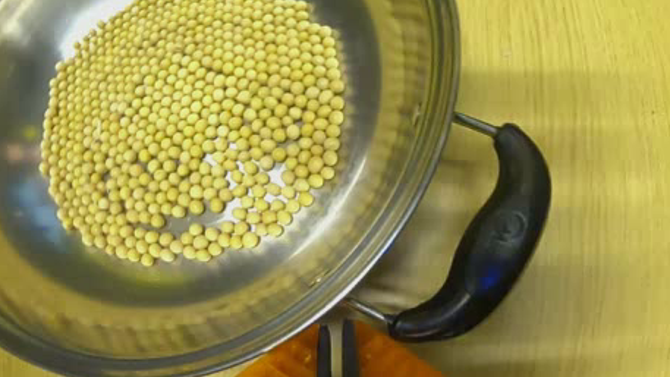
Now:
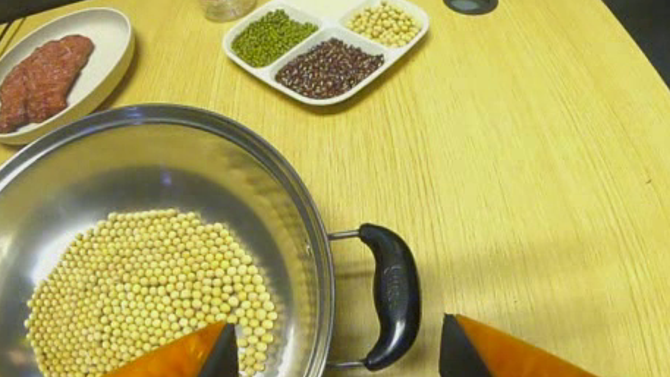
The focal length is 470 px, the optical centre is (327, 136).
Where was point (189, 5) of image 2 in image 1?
out of view
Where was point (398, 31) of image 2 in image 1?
out of view
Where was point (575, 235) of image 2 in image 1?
out of view
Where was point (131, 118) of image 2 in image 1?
out of view
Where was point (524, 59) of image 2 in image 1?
out of view
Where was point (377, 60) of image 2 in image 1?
out of view
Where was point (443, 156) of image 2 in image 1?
out of view
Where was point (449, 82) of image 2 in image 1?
out of view
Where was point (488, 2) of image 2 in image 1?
out of view
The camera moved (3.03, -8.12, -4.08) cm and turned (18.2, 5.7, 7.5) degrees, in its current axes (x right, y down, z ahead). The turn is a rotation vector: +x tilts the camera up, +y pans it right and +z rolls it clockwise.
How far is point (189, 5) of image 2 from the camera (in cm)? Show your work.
Match in image 1: out of view, so can't triangulate
Estimated depth ≈ 52.2 cm
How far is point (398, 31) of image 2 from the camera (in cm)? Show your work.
Match in image 1: out of view, so can't triangulate
Estimated depth ≈ 40.2 cm
